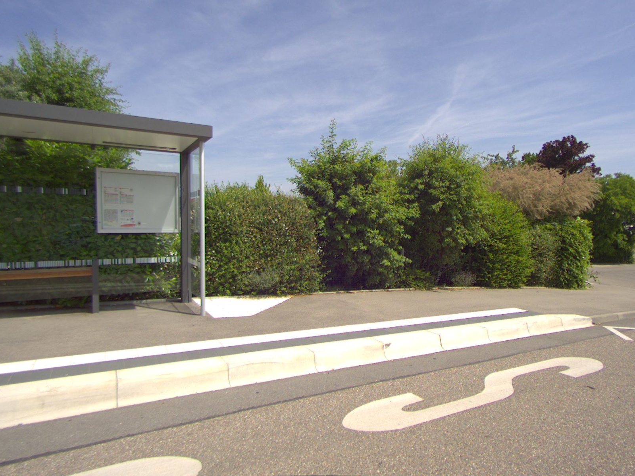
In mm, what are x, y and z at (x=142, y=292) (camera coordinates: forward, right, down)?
(7223, -3221, 969)

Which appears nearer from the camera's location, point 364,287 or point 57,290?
point 57,290

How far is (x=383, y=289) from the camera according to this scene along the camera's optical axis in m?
8.98

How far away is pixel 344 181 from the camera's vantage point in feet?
28.2

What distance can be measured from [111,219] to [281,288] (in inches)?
130

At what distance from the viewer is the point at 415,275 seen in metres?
10.0

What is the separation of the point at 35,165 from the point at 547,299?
33.6ft

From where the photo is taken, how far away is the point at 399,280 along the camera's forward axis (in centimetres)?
981

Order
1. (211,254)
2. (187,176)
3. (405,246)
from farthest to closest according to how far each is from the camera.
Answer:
(405,246) → (211,254) → (187,176)

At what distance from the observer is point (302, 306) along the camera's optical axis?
6639 millimetres

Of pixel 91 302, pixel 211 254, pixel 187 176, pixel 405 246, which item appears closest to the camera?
pixel 91 302

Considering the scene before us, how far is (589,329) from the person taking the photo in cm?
658

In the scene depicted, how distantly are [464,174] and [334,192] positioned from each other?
11.3 ft

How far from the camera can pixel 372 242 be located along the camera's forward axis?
848 centimetres

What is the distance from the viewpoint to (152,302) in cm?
653

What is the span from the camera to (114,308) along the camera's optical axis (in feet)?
19.8

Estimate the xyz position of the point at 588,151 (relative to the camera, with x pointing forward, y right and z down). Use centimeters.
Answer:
(4352, 3045, -935)

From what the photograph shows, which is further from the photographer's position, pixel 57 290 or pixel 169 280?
pixel 169 280

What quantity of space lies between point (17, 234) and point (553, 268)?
551 inches

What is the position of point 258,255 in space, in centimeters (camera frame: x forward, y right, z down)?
(777, -117, 33)

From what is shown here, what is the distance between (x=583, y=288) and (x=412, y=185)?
6.76 metres

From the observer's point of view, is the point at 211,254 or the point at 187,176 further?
the point at 211,254

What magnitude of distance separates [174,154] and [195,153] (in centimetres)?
123
